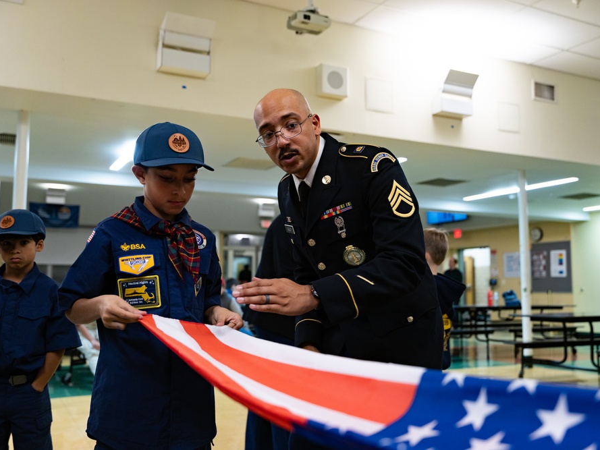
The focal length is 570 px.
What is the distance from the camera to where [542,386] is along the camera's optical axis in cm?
85

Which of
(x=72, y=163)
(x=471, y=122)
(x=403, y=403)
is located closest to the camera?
(x=403, y=403)

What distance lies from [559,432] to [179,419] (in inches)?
39.3

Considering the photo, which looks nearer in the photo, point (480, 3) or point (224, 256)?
point (480, 3)

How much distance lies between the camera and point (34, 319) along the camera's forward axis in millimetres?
2722

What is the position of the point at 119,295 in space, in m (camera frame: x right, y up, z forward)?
(-0.49, -0.19, 1.55)

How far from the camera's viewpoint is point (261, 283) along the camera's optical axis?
1473 millimetres

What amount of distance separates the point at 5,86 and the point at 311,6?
10.0ft

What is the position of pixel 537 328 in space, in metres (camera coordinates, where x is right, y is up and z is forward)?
(4.61, -2.01, 10.97)

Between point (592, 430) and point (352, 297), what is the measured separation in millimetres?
775

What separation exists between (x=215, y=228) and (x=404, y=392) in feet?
44.3

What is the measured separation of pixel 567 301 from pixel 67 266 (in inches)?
496

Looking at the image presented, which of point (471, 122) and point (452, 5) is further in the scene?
point (471, 122)

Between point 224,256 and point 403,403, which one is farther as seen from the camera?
point 224,256

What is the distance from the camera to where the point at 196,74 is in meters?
5.90

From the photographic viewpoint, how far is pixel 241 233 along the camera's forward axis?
14749 millimetres

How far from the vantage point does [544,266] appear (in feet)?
50.9

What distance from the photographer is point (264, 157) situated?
8823mm

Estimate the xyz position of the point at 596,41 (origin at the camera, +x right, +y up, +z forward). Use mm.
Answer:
(3948, 2447, 7538)

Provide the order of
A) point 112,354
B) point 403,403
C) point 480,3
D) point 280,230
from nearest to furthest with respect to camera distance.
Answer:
point 403,403, point 112,354, point 280,230, point 480,3

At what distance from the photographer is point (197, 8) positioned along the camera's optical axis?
6.07m

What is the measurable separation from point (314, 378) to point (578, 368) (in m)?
7.51

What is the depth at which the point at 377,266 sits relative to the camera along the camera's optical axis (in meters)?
1.52
